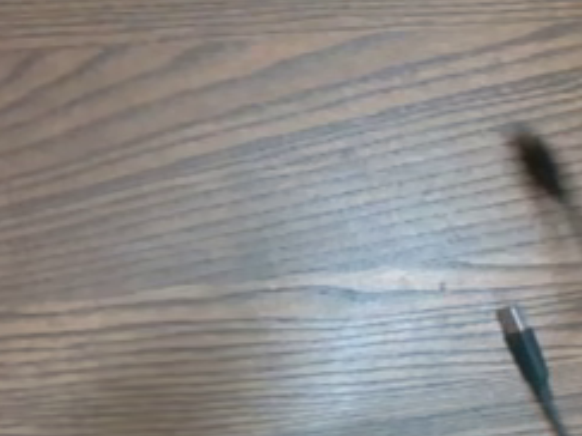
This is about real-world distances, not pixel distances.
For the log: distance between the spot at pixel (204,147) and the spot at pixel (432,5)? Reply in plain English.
They're about 138 mm apart.
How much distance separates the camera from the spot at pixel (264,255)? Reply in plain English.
377 mm.
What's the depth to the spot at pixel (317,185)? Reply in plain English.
About 384 mm from the camera.
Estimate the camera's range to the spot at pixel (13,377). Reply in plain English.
About 365 mm.
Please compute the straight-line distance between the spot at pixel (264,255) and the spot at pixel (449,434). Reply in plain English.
My estimate is 123 mm.
